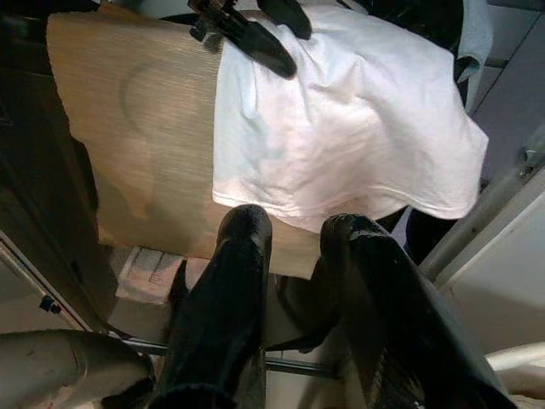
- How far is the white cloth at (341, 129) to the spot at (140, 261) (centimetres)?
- approximately 32.3 centimetres
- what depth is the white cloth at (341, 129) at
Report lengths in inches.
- approximately 12.0 inches
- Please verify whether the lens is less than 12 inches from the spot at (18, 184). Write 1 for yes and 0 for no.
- 0
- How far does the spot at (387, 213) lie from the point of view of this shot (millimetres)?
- approximately 369 millimetres
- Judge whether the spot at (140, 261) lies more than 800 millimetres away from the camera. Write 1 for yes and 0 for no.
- 0
